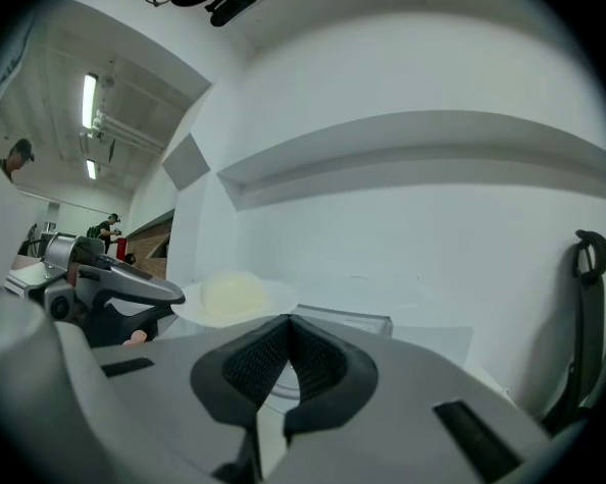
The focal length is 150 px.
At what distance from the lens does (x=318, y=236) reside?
20.94 inches

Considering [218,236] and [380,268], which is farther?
[218,236]

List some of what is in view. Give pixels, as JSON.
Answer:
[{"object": "plate", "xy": [282, 297]}]

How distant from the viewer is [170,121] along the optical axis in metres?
1.564

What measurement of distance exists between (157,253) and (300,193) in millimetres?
1039

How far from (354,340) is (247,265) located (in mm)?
648

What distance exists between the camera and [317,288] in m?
0.505

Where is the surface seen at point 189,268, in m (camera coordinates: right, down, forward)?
(-0.486, 0.118, 0.563)

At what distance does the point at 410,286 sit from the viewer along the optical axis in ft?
1.270

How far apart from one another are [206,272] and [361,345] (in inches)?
27.05

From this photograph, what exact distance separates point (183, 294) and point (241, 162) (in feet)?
1.978

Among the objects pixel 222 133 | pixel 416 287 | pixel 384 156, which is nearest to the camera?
pixel 416 287

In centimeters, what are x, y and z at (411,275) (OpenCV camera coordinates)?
(31.2, 9.8, 39.1)

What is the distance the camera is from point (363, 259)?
1.501 ft

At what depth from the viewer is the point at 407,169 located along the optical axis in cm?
42.7

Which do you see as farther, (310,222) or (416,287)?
(310,222)

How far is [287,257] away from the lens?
0.575 metres

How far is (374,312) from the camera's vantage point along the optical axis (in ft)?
1.368
